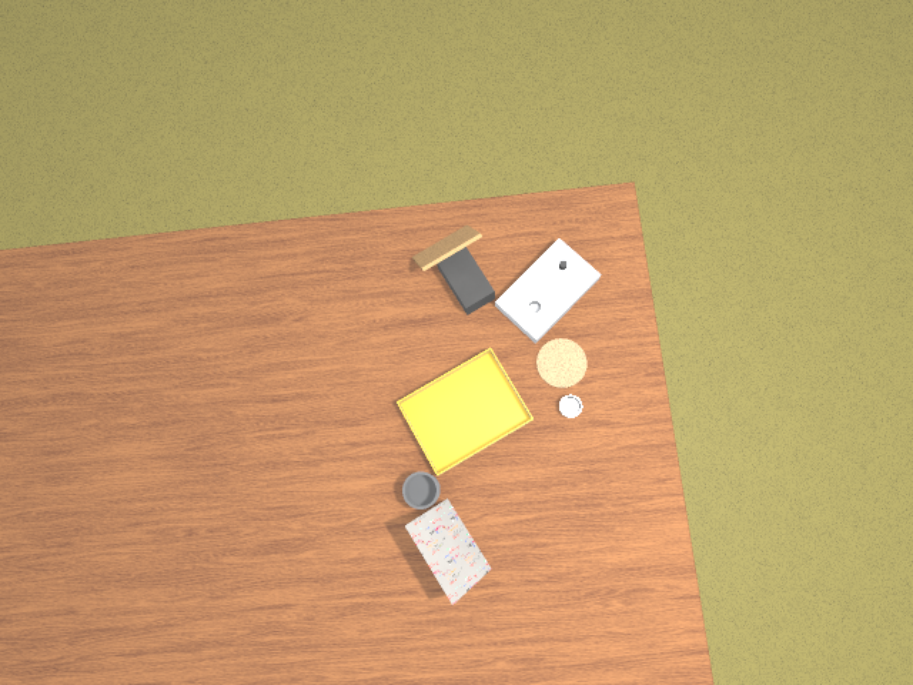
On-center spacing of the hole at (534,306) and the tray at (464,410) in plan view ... 0.214 m
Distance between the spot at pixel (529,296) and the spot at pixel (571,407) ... 0.202 m
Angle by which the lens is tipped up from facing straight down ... 13°
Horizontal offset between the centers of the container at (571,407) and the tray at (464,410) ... 0.178 m
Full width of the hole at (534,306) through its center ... 0.022 m
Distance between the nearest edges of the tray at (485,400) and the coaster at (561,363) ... 0.050 m
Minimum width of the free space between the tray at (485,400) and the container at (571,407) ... 0.048 m
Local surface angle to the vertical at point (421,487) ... 89°
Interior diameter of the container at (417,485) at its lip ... 0.051 m
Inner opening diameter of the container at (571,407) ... 0.032 m
